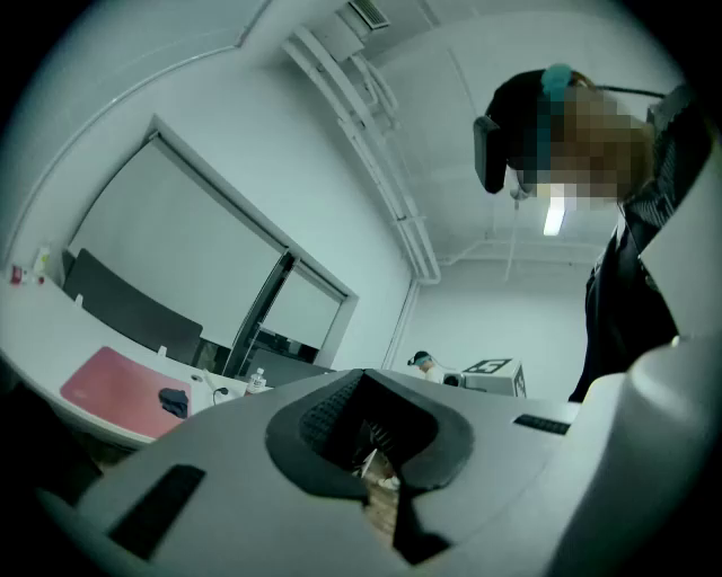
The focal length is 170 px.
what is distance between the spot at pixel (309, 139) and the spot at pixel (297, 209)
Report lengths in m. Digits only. 0.68
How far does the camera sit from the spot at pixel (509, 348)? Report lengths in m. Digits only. 1.74
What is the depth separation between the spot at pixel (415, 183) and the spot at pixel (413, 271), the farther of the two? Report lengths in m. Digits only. 0.72
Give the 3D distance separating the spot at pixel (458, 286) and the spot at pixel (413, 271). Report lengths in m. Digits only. 0.78
